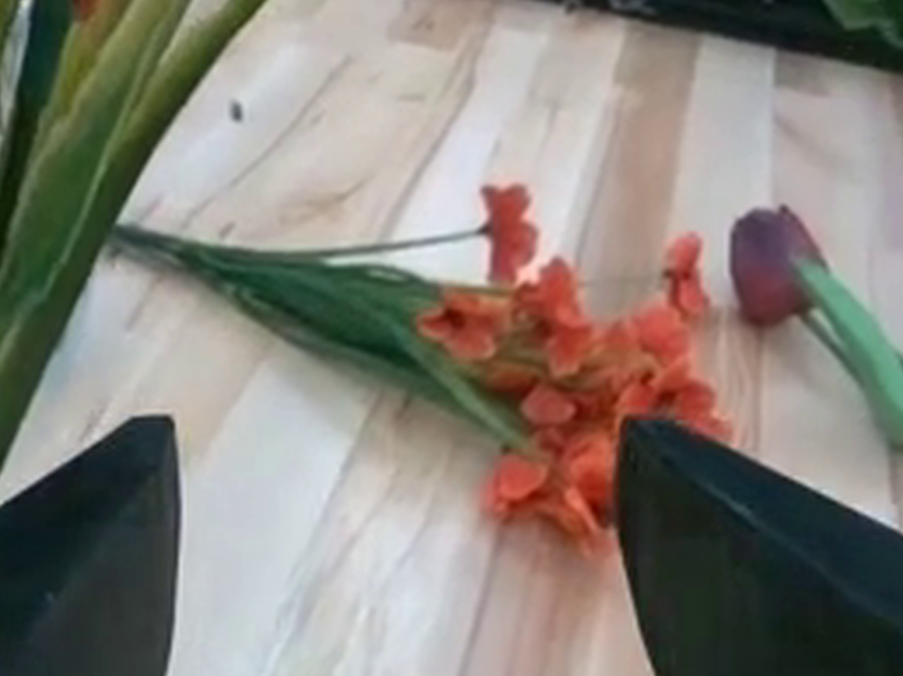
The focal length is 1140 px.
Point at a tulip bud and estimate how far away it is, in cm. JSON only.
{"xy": [768, 243], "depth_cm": 44.3}
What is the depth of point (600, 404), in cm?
37.1
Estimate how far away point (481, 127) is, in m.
0.572
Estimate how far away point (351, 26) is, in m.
0.662
